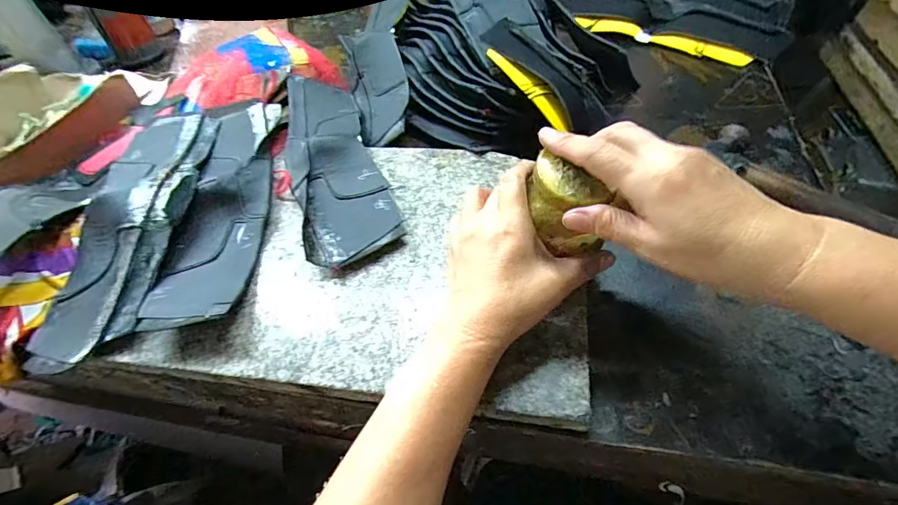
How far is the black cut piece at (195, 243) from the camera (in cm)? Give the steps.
Endpoints: (272, 103), (160, 330)
Physical size ≈ 24.6 cm
Size in pixels = √((272 − 160)² + (330 − 103)²) = 253 px
Focal length ≈ 430 px
Depth = focal length × physical size / size in pixels = 430 × 24.6 / 253 = 41.8 cm
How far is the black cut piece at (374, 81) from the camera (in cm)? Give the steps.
Endpoints: (361, 30), (386, 145)
Physical size ≈ 14.2 cm
Size in pixels = √((386 − 361)² + (145 − 30)²) = 118 px
Depth = focal length × physical size / size in pixels = 430 × 14.2 / 118 = 51.7 cm
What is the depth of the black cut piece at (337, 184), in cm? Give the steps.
Endpoints: (297, 77), (340, 268)
Physical size ≈ 20.6 cm
Size in pixels = √((340 − 297)² + (268 − 77)²) = 196 px
Depth = focal length × physical size / size in pixels = 430 × 20.6 / 196 = 45.2 cm
